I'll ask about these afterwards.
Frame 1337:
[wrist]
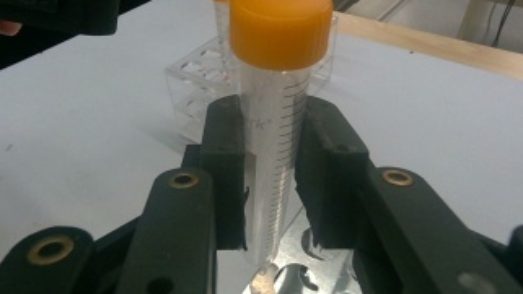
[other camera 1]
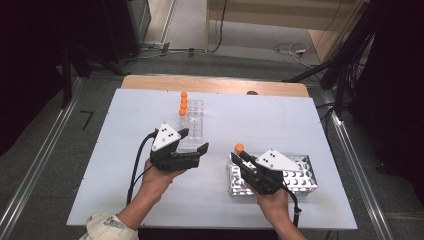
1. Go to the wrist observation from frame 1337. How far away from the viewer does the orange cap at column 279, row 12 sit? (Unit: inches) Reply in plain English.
2.3 inches, roughly.
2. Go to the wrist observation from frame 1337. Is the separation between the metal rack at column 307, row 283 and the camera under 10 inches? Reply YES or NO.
YES
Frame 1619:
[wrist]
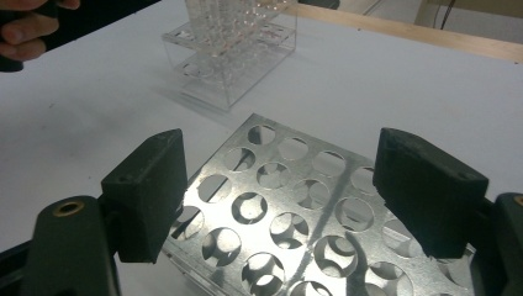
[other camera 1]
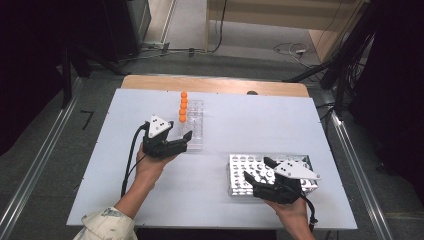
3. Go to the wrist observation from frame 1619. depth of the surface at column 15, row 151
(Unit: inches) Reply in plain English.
Looks like 11.1 inches.
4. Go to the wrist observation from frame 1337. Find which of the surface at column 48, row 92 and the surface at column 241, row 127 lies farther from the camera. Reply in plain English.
The surface at column 48, row 92 is deeper.
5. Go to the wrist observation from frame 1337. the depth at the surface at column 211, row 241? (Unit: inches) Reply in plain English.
Maybe 2.3 inches.
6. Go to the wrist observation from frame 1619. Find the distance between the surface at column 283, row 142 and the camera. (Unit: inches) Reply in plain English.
7.1 inches from the camera.
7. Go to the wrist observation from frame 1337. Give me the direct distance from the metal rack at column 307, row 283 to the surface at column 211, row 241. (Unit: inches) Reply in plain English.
I'd say 4.2 inches.
